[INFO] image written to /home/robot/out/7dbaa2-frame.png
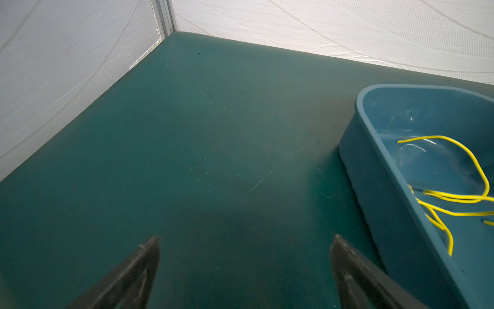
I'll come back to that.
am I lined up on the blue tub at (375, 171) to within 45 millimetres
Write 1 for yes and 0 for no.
0
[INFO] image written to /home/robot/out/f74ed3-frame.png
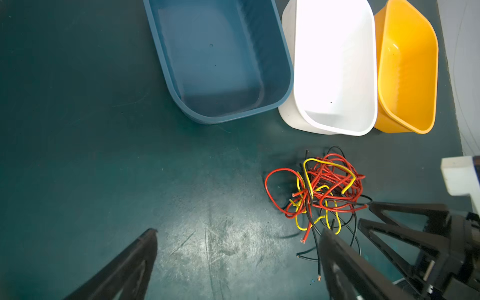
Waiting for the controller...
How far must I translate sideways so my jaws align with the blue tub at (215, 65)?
29 millimetres left.
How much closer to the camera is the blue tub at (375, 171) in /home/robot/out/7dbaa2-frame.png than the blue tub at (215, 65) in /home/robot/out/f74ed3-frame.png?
120 millimetres.
